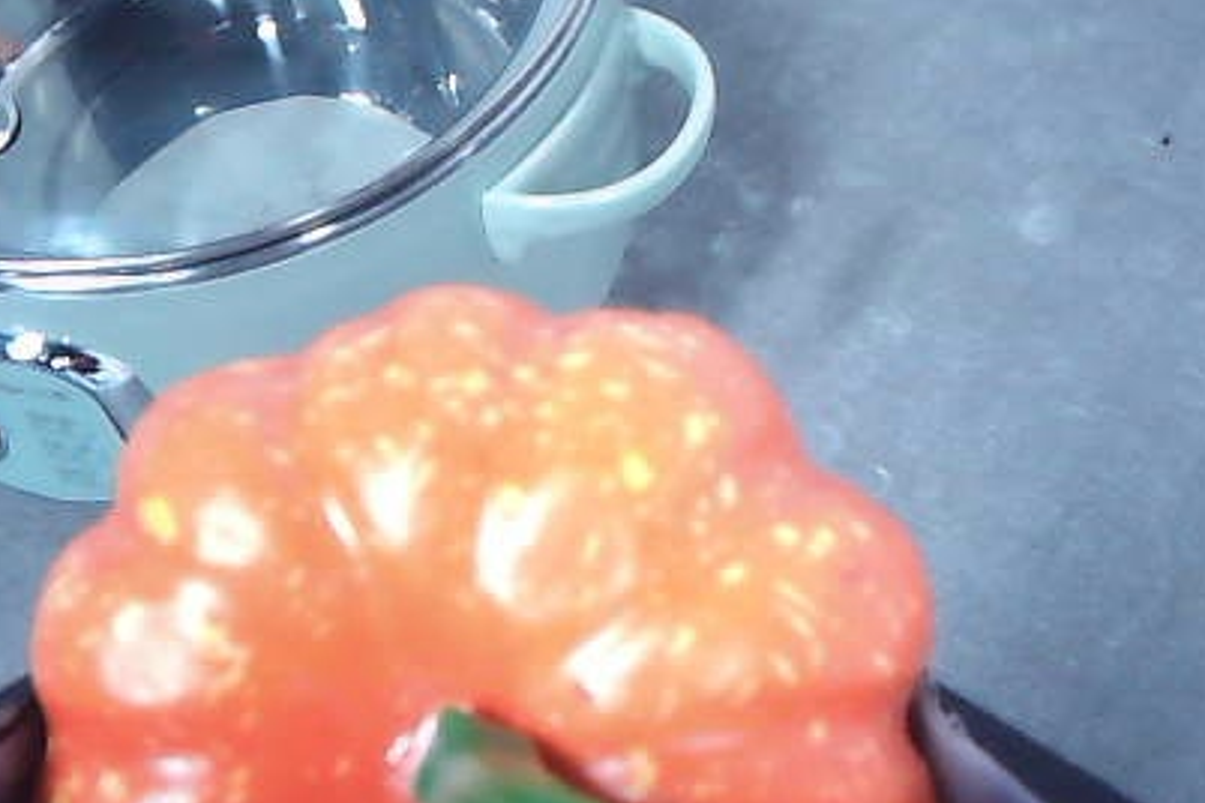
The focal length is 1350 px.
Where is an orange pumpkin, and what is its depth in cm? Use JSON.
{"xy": [487, 723], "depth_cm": 9.8}
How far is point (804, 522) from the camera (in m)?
0.106
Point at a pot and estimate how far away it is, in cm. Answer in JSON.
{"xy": [250, 241], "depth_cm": 30.1}
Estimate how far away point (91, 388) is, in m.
0.317
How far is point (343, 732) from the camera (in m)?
0.099
